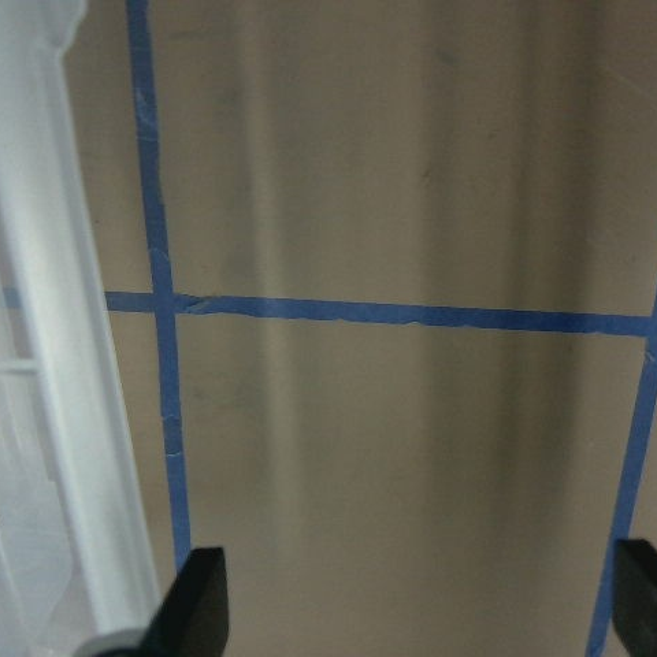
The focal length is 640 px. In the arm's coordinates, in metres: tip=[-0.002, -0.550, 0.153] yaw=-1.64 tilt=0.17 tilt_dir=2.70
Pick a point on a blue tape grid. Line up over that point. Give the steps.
Blue tape grid: pixel (407, 314)
Going straight down, the gripper lands at: (413, 359)
Offset right in the image: about -0.003 m
Offset up in the image: about 0.024 m
Image right, in the arm's axes = (cos(yaw), sin(yaw)) = (cos(-1.64), sin(-1.64)) = (-0.069, -0.998)
Image up, in the arm's axes = (-sin(yaw), cos(yaw)) = (0.998, -0.069)
Move = offset right * image right + offset up * image up = -0.003 * (-0.069, -0.998) + 0.024 * (0.998, -0.069) = (0.024, 0.001) m
New position = tip + move = (-0.002, -0.550) + (0.024, 0.001) = (0.022, -0.549) m
Distance to move = sqrt(0.024^2 + 0.001^2) = 0.024 m
Lined up to begin with (within 0.02 m)? 0.024 >= 0.02, so no
